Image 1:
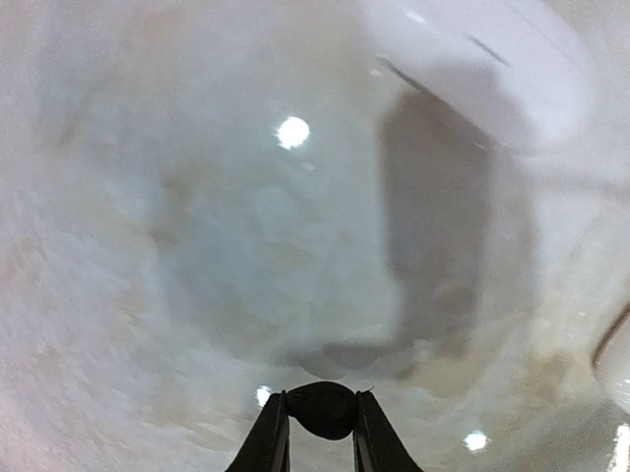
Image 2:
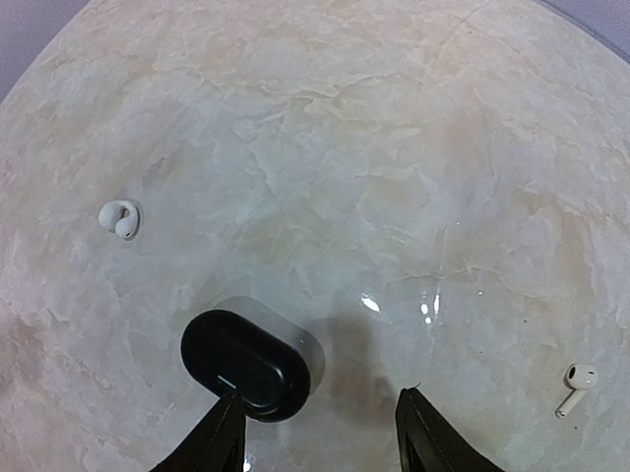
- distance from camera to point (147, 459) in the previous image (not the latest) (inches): 5.7
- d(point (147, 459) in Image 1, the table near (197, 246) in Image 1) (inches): 5.7
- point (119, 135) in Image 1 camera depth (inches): 3.9
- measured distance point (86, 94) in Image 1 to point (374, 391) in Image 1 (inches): 6.0
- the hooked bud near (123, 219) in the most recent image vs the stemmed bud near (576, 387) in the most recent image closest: stemmed bud
